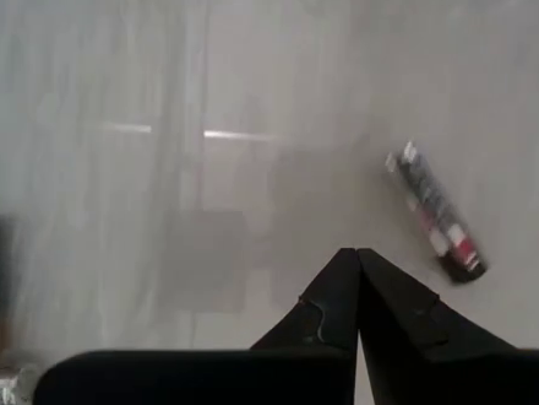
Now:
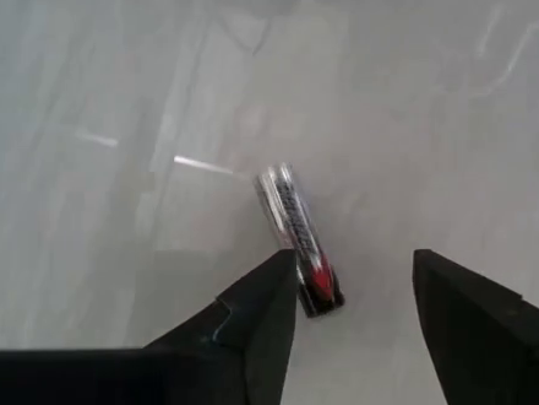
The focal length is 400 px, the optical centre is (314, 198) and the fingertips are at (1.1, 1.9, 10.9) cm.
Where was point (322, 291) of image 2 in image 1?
[468, 260]
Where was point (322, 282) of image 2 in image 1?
[466, 252]
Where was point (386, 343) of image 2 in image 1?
[537, 297]
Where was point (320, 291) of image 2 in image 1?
[467, 260]
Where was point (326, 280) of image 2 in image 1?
[469, 249]
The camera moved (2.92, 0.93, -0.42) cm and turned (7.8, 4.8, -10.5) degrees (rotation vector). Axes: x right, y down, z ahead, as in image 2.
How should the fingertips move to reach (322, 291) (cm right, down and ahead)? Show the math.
In image 1: (468, 260)
Lens distortion: small
Without the rotation = (468, 260) rotated by (-7.8, -4.8, 10.5) degrees = (417, 339)
Shift in x = 417 - 322 = 95 px
Pixels from centre = 417 - 314 = 103 px
Depth = (focal length * move right - pixels from centre * move ahead) / shift = (400 * 2.92 - 103 * (-0.42)) / 95 = (1168 - (-43.26)) / 95 = 1211.26 / 95 = 12.8 cm
Right of the camera = (x - centre x) * depth / focal length = (322 - 314) * 12.8 / 400 = 0.3 cm
Down from the camera = (y - centre y) * depth / focal length = (291 - 198) * 12.8 / 400 = 3.0 cm
Offset = (right, down, depth) - fingertips = (0.3, 3.0, 12.8) - (1.1, 1.9, 10.9) = (-0.8, 1.1, 1.9) cm
Would closing now pinch that exact spot? maybe
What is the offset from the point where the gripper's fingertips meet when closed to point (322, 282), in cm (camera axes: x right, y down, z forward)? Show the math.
In image 1: (466, 252)
Lens distortion: small
Without the rotation = (466, 252) rotated by (-7.8, -4.8, 10.5) degrees = (416, 331)
Shift in x = 416 - 322 = 94 px
Pixels from centre = 416 - 314 = 102 px
Depth = (focal length * move right - pixels from centre * move ahead) / shift = (400 * 2.92 - 102 * (-0.42)) / 94 = (1168 - (-42.84)) / 94 = 1210.84 / 94 = 12.9 cm
Right of the camera = (x - centre x) * depth / focal length = (322 - 314) * 12.9 / 400 = 0.3 cm
Down from the camera = (y - centre y) * depth / focal length = (282 - 198) * 12.9 / 400 = 2.7 cm
Offset = (right, down, depth) - fingertips = (0.3, 2.7, 12.9) - (1.1, 1.9, 10.9) = (-0.8, 0.8, 2.0) cm
Would closing now pinch that exact spot? no
